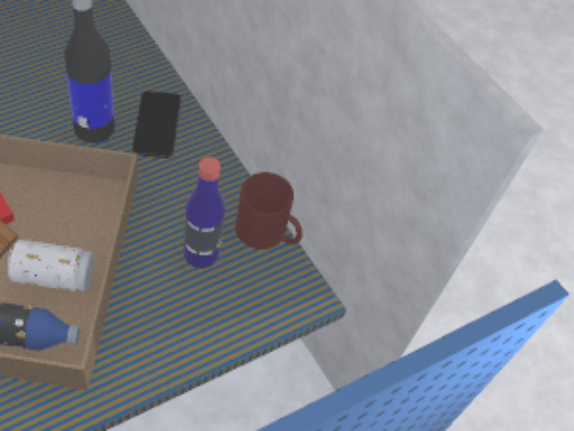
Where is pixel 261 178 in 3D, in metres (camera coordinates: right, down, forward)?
(-0.042, -0.060, 1.280)

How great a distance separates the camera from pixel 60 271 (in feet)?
3.778

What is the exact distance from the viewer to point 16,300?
117.7 cm

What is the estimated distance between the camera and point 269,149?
5.810 feet

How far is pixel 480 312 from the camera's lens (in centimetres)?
215.9

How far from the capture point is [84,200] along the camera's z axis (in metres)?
1.306

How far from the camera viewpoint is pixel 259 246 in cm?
129.5

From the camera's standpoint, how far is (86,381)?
1.086m

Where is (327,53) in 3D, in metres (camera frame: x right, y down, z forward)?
(0.069, -0.288, 1.418)

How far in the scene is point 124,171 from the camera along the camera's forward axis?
1.320 m

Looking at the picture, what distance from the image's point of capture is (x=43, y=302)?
3.878 ft
